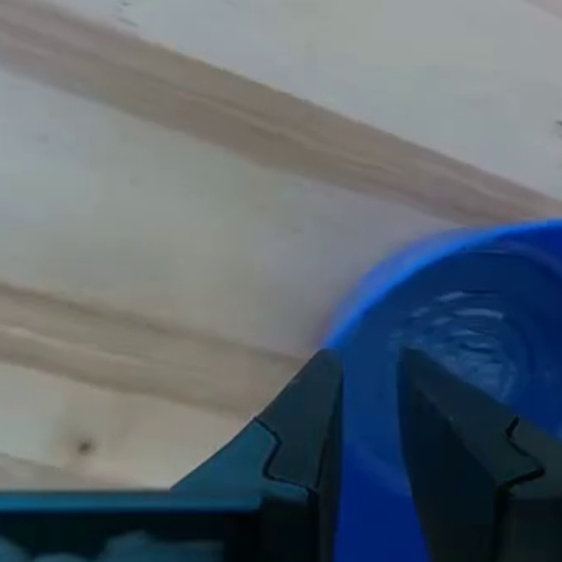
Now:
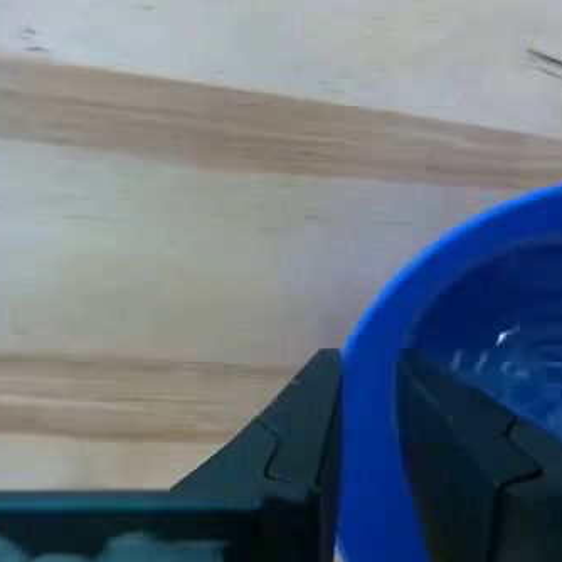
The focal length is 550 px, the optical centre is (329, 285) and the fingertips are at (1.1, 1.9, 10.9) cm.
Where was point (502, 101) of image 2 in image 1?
[526, 161]
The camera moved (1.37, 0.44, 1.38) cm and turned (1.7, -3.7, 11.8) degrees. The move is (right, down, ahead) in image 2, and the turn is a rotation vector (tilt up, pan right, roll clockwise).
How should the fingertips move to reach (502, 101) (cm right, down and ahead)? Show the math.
In image 1: (526, 161)
Lens distortion: small
Without the rotation = (526, 161) rotated by (-1.7, 3.7, -11.8) degrees = (536, 133)
Parallax in x = 536 − 502 = 34 px
Pixels from centre = 536 − 329 = 207 px
Depth = (focal length × move right − pixels from centre × move ahead) ÷ parallax = (550 × 1.37 − 207 × 1.38) ÷ 34 = (753.5 − 285.66) ÷ 34 = 467.84 ÷ 34 = 13.8 cm
Right of the camera = (x − centre x) × depth ÷ focal length = (502 − 329) × 13.8 ÷ 550 = 4.3 cm
Down from the camera = (y − centre y) × depth ÷ focal length = (101 − 285) × 13.8 ÷ 550 = -4.6 cm
From the fingertips = (right, down, depth) − fingertips = (4.3, -4.6, 13.8) − (1.1, 1.9, 10.9) = (3.2, -6.5, 2.9) cm
Between the fingers? no
